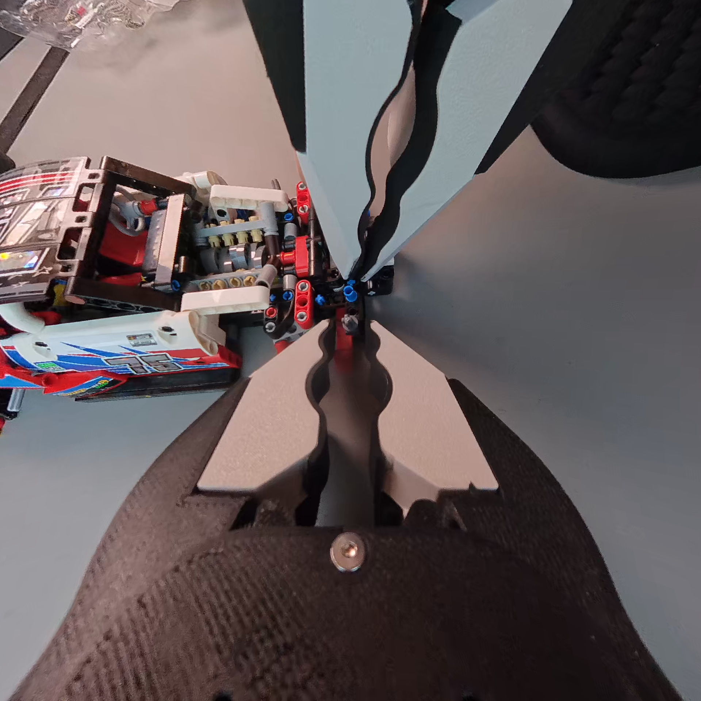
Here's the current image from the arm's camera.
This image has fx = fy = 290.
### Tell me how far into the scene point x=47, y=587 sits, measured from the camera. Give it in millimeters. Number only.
146

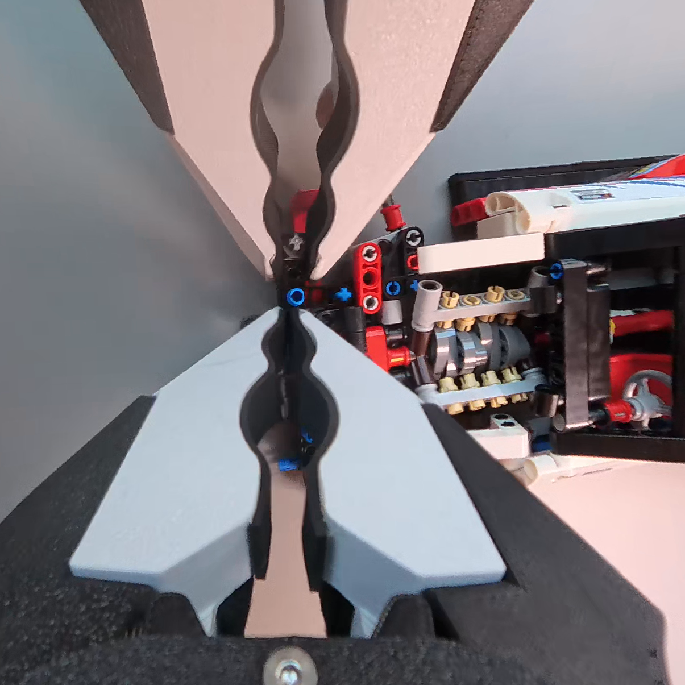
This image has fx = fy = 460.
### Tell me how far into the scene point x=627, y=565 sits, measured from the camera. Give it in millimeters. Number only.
234

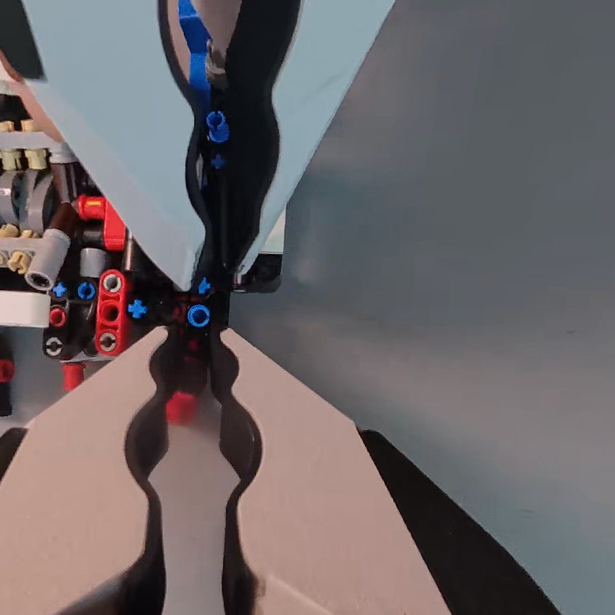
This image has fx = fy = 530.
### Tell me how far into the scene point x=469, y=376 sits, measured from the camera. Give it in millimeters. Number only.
163

